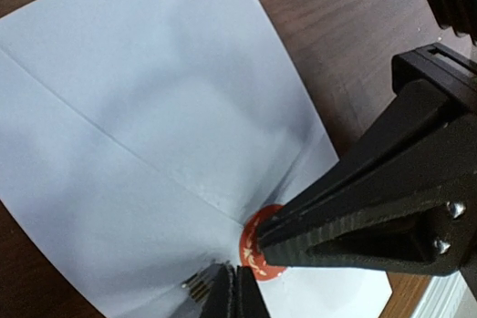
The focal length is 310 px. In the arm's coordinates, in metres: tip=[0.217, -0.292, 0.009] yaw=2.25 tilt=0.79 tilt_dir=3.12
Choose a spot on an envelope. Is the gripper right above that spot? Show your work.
Envelope: pixel (134, 111)
Where the gripper would land: (226, 275)
Error right in the image ≈ -0.033 m
Error up in the image ≈ 0.054 m
Image right, in the arm's axes = (cos(yaw), sin(yaw)) = (cos(2.25), sin(2.25)) = (-0.628, 0.778)
Image up, in the arm's axes = (-sin(yaw), cos(yaw)) = (-0.778, -0.628)
Move = error right × image right + error up × image up = -0.033 × (-0.628, 0.778) + 0.054 × (-0.778, -0.628) = (-0.021, -0.060) m
Goal = tip + move = (0.217, -0.292) + (-0.021, -0.060) = (0.196, -0.352) m
Distance to move = √((-0.021)² + (-0.060)²) = 0.064 m
Lined up (within 0.02 m)? 0.064 ≥ 0.02, so no
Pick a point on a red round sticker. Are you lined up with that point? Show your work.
Red round sticker: pixel (252, 259)
Where the gripper would land: (226, 275)
Error right in the image ≈ 0.008 m
Error up in the image ≈ 0.005 m
Image right, in the arm's axes = (cos(yaw), sin(yaw)) = (cos(2.25), sin(2.25)) = (-0.628, 0.778)
Image up, in the arm's axes = (-sin(yaw), cos(yaw)) = (-0.778, -0.628)
Move = error right × image right + error up × image up = 0.008 × (-0.628, 0.778) + 0.005 × (-0.778, -0.628) = (-0.009, 0.003) m
Goal = tip + move = (0.217, -0.292) + (-0.009, 0.003) = (0.208, -0.289) m
Distance to move = √((-0.009)² + 0.003²) = 0.009 m
Lined up (within 0.02 m)? 0.009 < 0.02, so yes
